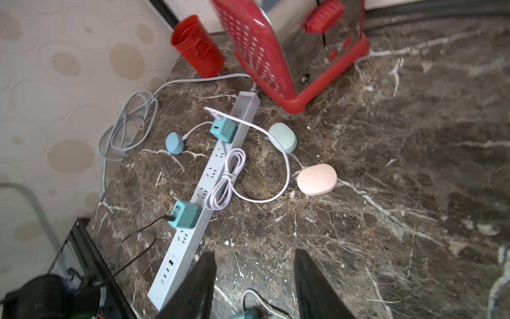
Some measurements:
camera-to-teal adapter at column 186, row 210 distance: 312mm
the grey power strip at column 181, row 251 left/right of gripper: left
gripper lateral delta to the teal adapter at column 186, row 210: 120mm to the left
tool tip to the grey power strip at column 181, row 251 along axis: 162mm
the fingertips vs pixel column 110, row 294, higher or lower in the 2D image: higher
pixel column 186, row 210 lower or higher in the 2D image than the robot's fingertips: higher
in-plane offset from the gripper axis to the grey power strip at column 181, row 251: 138mm to the left; 207mm down
